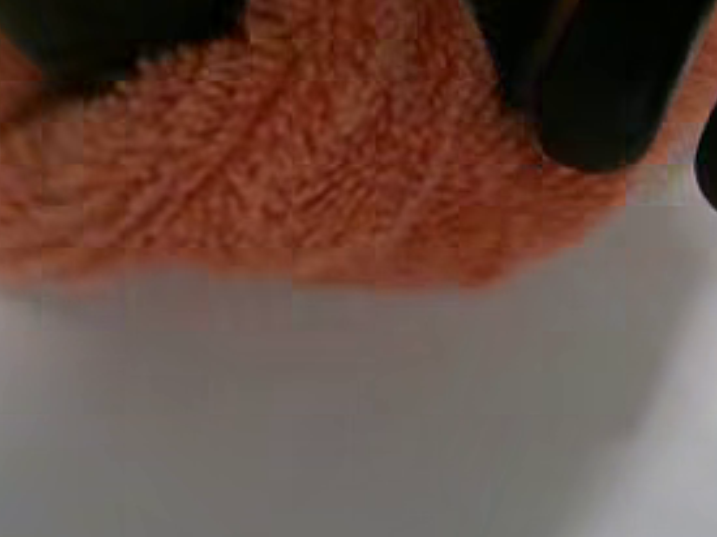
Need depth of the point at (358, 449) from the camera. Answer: 116 millimetres
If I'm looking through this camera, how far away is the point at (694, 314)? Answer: 152 millimetres
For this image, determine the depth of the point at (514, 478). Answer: 121 millimetres
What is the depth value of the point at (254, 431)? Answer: 114 millimetres
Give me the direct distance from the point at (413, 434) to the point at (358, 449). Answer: 7 millimetres
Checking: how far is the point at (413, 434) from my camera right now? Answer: 120 millimetres
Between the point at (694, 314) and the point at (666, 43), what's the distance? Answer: 51 millimetres
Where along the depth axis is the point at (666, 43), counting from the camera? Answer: 116 millimetres
